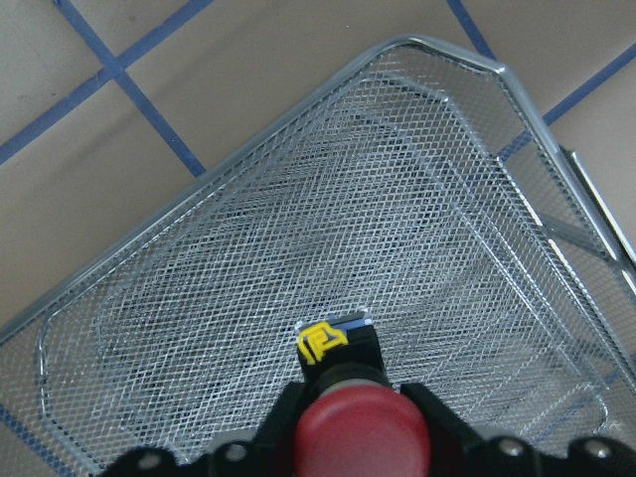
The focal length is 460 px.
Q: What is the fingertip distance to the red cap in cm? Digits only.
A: 3.1
